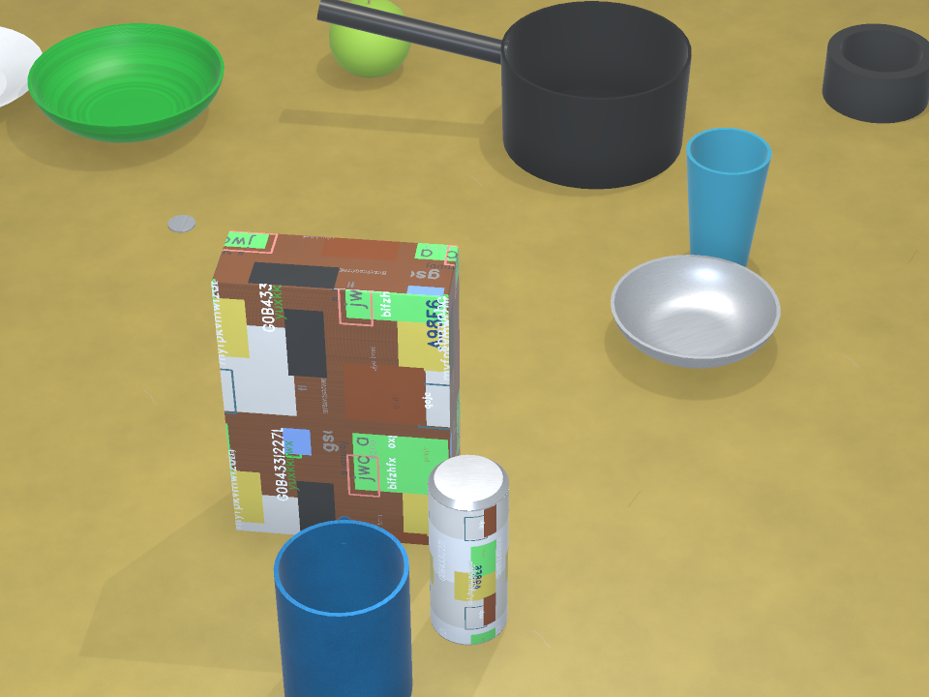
Check whether the distance from the camera to the bowl at column 695, row 310 exceeds 3m.
A. Yes
B. No
=> B.
Check whether the distance from the camera to the box at column 337, row 378 exceeds 0.61m.
A. Yes
B. No
=> A.
Check whether the distance from the camera to the cup at column 725, row 191 exceeds 0.8m.
A. No
B. Yes
=> B.
Check whether the distance from the camera to the point at column 487, row 43 exceeds 0.7m.
A. No
B. Yes
=> B.
Check whether the distance from the camera to the point at column 216, row 505 exceeds 1m.
A. Yes
B. No
=> A.
Check whether the distance from the camera to the point at column 126, row 128 exceeds 3.1m.
A. Yes
B. No
=> B.
Is the point at column 644, row 265 less than 3m out from the lens?
A. Yes
B. No
=> A.
